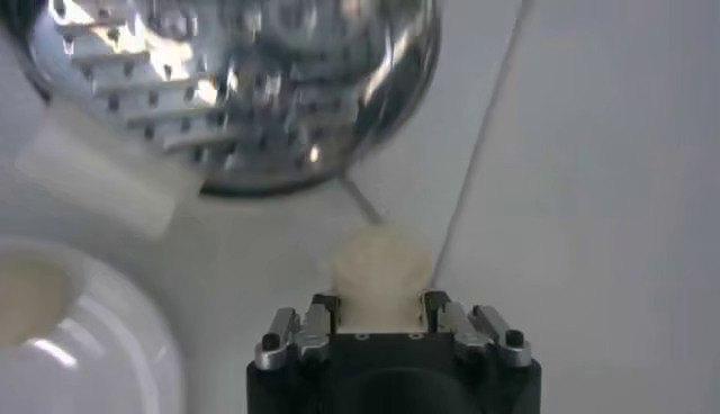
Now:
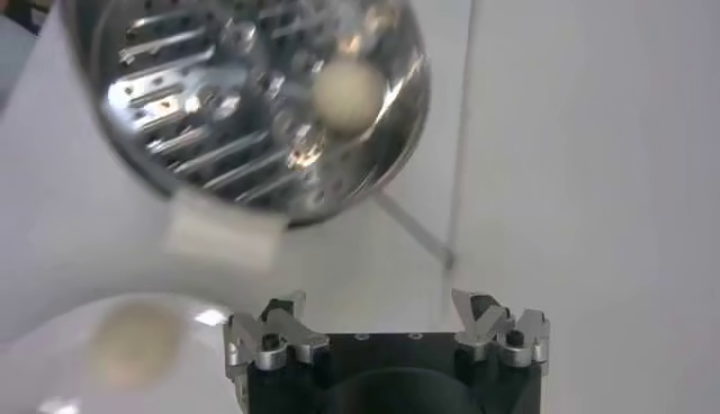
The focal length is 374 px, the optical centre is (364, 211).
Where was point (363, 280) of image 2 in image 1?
[322, 288]
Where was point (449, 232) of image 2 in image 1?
[436, 256]
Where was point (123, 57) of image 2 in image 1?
out of view
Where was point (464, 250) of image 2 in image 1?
[449, 280]
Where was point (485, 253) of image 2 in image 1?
[474, 289]
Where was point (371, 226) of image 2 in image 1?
[346, 228]
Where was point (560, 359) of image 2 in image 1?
out of view
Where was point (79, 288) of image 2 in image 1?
out of view
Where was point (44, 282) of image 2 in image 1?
out of view
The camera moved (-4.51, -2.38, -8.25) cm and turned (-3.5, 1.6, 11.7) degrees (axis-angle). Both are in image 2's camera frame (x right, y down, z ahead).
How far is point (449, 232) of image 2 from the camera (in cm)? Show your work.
Match in image 1: (436, 256)
Lens distortion: small
Corrected for the turn = (436, 256) rotated by (3.5, -1.6, -11.7) degrees = (430, 219)
Parallax in x = 430 - 449 = -19 px
Pixels from centre = 430 - 364 = 66 px
Depth = (focal length * move right - pixels from centre * move ahead) / parallax = (374 * (-4.51) - 66 * (-8.25)) / (-19) = (-1686.74 - (-544.5)) / (-19) = -1142.24 / (-19) = 60.1 cm
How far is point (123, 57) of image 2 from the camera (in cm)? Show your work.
Match in image 1: out of view, so can't triangulate
Estimated depth ≈ 31.7 cm
